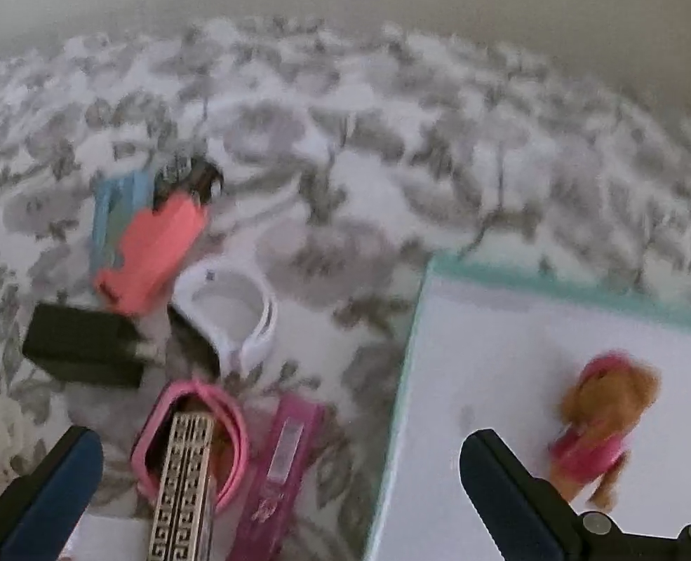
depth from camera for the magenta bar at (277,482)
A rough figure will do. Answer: 16 cm
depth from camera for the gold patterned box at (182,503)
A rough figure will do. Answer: 14 cm
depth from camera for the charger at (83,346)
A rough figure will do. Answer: 16 cm
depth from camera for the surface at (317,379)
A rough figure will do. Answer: 20 cm
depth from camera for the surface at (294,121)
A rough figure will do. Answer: 28 cm
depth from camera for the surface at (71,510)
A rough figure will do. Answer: 7 cm
